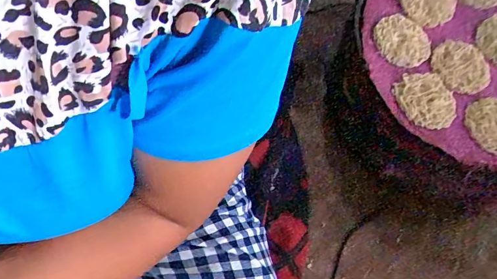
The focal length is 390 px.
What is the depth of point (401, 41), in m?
0.507
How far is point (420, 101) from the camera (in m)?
0.479
